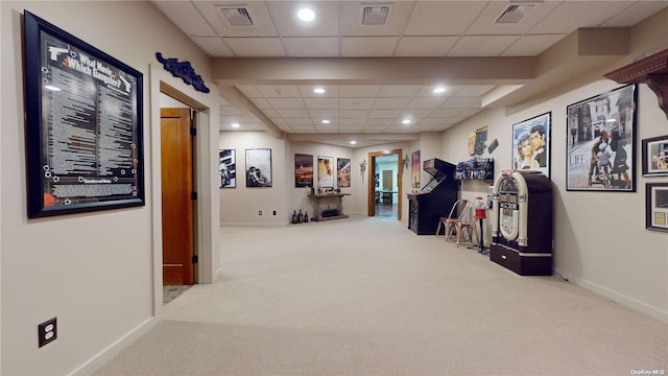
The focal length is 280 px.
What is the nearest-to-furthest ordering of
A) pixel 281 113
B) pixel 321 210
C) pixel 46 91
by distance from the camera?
pixel 46 91 → pixel 281 113 → pixel 321 210

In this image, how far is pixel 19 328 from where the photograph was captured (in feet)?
4.52

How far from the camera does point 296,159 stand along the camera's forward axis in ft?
28.4

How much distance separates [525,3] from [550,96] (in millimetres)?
1903

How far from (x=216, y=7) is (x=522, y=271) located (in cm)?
453

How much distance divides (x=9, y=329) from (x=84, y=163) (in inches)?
35.7

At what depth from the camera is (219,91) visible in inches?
145

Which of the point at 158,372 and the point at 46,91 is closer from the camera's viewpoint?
the point at 46,91

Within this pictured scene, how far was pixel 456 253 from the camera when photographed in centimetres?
485

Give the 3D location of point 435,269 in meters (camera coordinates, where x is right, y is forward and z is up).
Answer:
(1.43, 3.89, -1.15)

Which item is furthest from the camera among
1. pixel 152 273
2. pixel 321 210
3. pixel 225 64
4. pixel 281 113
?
pixel 321 210

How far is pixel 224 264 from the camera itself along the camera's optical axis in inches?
165

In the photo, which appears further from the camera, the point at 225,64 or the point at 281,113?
the point at 281,113

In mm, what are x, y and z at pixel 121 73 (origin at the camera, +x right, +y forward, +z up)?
(-1524, 1989, 820)

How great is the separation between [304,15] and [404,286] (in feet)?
9.89

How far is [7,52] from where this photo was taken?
1.33 metres

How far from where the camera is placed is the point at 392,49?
10.1 ft

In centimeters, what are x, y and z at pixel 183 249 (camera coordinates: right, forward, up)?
(-183, 337, -74)

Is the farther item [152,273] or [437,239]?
[437,239]

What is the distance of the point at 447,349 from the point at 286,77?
313 cm

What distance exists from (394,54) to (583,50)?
5.99ft

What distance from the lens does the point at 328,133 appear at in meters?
7.78

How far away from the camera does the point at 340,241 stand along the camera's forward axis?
579 centimetres
